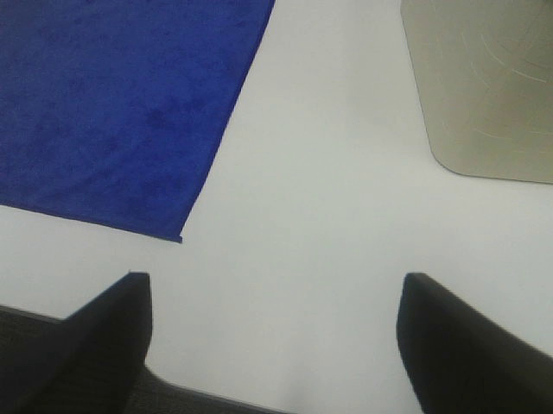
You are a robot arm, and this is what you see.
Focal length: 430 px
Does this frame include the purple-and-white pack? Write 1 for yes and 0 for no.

0

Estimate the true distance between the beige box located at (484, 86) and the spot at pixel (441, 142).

9.7 cm.

